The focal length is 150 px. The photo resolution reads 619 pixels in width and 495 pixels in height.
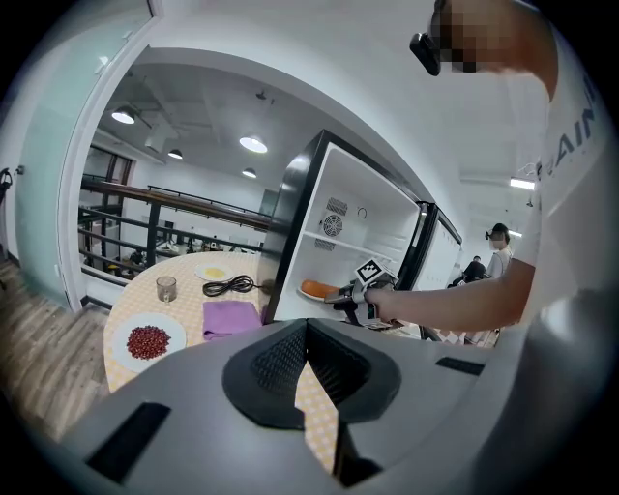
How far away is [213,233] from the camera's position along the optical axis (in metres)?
4.157

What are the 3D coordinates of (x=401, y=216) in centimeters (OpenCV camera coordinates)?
(32.1, -11.0, 44.5)

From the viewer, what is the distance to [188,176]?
368.9 centimetres

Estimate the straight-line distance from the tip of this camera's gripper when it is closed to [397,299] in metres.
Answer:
0.260

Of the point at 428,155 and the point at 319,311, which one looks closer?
the point at 319,311

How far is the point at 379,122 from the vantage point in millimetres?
1073

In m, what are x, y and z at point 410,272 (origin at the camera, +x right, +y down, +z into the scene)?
(0.325, 0.077, 0.406)

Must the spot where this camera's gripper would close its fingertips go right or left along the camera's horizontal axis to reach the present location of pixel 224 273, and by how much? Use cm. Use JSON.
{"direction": "left", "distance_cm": 31.7}

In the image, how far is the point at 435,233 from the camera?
380 millimetres

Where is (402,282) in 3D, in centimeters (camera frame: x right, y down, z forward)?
(30.8, 11.4, 42.1)

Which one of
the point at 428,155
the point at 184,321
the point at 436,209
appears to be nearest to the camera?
the point at 184,321

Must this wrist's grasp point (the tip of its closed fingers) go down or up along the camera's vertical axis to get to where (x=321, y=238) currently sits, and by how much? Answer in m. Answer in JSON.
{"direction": "up", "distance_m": 0.076}

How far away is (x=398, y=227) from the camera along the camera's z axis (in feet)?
1.512

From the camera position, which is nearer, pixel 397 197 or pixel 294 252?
pixel 294 252

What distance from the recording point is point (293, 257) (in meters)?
0.281

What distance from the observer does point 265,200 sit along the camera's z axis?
4.734 m

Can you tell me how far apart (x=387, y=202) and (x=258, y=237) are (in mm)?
4617

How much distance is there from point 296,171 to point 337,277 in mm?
439

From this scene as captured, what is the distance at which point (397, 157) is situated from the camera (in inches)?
51.41

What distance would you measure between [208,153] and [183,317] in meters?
5.179

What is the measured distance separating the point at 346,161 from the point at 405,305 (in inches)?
13.00

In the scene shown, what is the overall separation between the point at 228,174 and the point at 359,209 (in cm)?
519.6

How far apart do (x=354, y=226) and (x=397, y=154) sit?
1.391 m

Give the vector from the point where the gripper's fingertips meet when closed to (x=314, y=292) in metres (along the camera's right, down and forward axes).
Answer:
(0.013, 0.087, 0.339)

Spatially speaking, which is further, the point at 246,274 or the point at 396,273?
the point at 246,274

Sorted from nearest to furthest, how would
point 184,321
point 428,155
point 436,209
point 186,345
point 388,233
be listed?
point 186,345 < point 184,321 < point 436,209 < point 388,233 < point 428,155

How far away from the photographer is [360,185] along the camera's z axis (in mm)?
375
